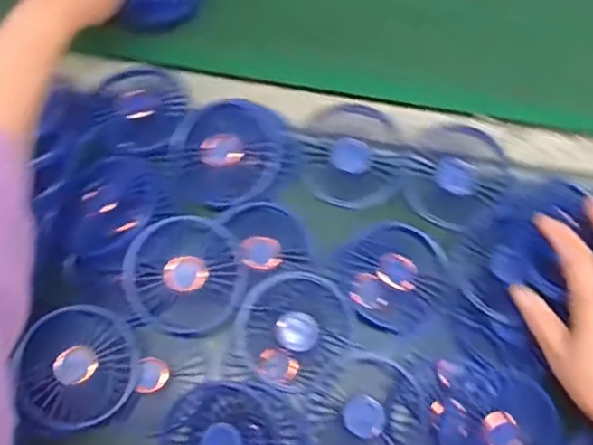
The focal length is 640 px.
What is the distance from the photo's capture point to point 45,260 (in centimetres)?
50.3

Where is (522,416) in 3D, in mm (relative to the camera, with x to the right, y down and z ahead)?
(166, 143, 475)

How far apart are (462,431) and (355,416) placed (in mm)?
81

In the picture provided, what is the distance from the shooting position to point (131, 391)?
481 mm

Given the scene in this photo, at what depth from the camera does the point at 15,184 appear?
37.4 centimetres

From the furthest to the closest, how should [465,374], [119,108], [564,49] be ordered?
[564,49] > [119,108] > [465,374]

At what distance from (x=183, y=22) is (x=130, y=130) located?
0.430 feet

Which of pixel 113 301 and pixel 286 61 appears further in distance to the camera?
pixel 286 61

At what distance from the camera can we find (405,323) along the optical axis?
503 millimetres

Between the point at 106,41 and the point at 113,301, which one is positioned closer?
the point at 113,301

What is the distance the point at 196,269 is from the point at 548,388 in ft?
0.89

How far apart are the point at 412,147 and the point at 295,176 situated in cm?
10.5

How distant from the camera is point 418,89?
738 millimetres

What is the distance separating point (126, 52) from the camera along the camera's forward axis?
1.920 feet

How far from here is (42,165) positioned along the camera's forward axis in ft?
1.61

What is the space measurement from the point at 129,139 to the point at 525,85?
443 millimetres

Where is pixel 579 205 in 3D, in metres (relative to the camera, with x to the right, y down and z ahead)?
(0.224, -0.013, 0.512)

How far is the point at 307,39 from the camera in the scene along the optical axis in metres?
0.70

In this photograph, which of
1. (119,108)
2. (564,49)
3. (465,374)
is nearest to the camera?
(465,374)

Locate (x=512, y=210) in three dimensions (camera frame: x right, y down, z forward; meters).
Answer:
(0.175, -0.010, 0.522)

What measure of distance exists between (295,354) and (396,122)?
216 millimetres

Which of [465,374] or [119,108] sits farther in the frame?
[119,108]

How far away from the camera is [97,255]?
505 millimetres
